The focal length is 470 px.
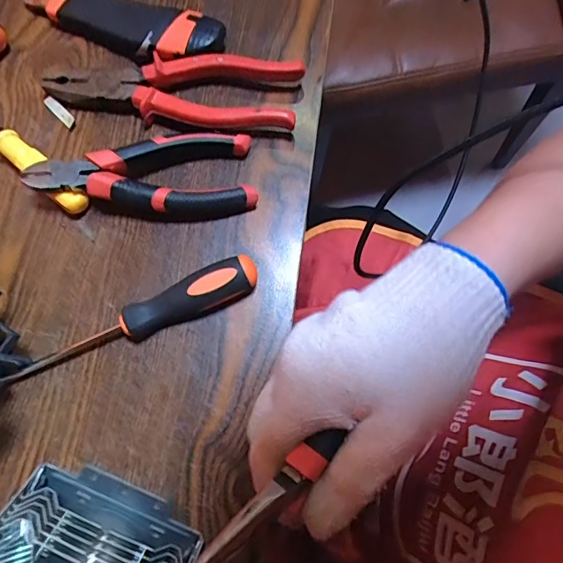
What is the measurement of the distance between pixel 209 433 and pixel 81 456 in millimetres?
84

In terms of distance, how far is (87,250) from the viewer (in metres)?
0.34

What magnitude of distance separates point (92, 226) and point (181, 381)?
13.2 centimetres

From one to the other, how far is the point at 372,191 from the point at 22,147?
98.7 cm

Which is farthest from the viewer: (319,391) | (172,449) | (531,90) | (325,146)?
(325,146)

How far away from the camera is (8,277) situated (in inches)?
13.27

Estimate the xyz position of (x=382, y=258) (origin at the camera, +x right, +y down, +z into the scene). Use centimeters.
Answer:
(12.8, -3.0, 59.8)

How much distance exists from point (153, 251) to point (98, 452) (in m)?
0.14

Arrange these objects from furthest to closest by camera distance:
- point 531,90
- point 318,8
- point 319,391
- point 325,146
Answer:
point 325,146 > point 531,90 > point 318,8 > point 319,391

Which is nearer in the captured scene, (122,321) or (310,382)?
(310,382)

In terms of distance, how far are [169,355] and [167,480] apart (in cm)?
8.0

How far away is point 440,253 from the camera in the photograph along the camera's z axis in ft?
0.78

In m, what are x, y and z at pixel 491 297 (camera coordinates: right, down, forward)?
(0.099, 0.007, 0.222)

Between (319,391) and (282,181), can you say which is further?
(282,181)

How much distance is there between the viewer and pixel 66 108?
36.7 centimetres

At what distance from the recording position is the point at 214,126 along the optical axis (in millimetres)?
347

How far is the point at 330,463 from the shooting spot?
22.7cm

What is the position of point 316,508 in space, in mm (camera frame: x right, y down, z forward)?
(17, 106, 221)

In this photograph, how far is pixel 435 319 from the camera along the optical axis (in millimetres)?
217

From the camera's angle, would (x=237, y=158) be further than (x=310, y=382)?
Yes

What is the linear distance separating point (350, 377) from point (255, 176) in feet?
0.63

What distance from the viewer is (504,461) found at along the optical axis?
30.8 centimetres

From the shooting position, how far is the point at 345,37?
107.4 centimetres
